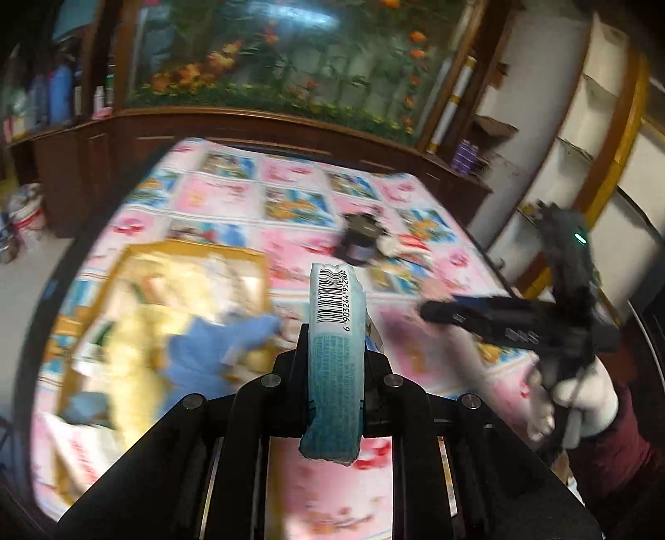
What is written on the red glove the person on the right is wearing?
The glove is white, not red, and no writing is visible on it.
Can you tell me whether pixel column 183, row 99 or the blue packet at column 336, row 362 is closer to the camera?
blue packet at column 336, row 362
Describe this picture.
A black gripper holds a light blue packet over a table with a colourful patterned cover, with a box of cloths on the left, a gloved person holding another black device on the right, and a large planted tank behind.
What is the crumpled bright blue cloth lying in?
It is lying in a shallow box with a yellowish rim, among other soft items.
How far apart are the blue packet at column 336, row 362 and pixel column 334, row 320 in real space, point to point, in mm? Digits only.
16
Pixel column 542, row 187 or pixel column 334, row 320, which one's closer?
pixel column 334, row 320
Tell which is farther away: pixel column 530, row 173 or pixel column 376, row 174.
pixel column 530, row 173
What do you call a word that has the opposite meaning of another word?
It is called an antonym.
